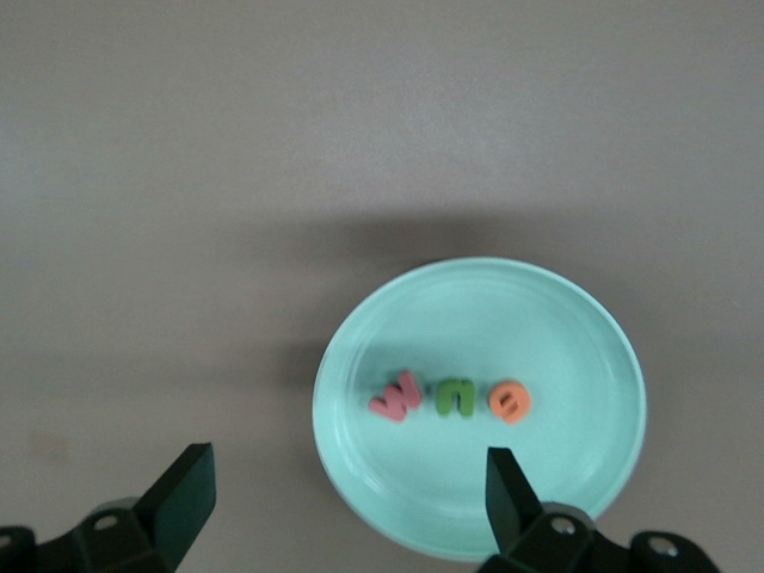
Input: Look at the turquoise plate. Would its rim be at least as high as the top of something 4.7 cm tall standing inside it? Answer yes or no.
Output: no
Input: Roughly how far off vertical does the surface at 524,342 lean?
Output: 88°
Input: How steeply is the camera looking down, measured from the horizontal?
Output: 77°
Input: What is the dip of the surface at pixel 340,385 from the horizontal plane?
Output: 42°
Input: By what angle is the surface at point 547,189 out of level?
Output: 0°
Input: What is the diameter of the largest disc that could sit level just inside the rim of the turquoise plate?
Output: 18.7 cm
